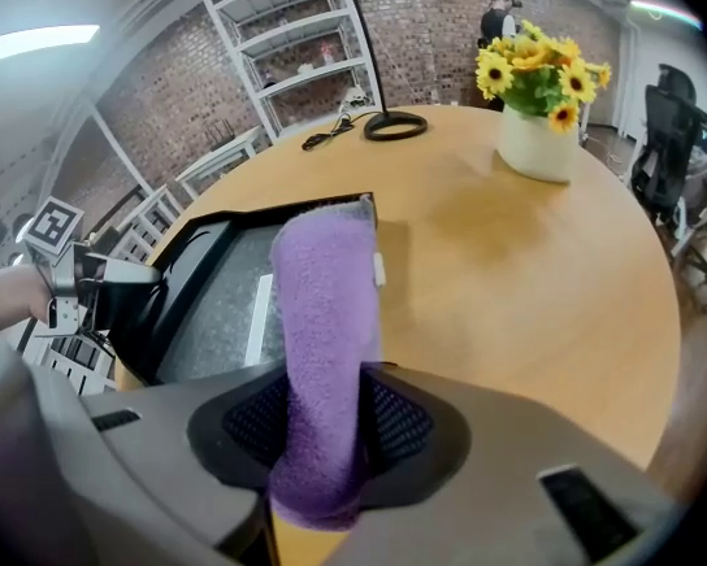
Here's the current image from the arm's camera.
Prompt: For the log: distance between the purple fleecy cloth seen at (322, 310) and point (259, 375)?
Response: 1.6 inches

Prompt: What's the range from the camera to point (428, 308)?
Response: 5.4 inches

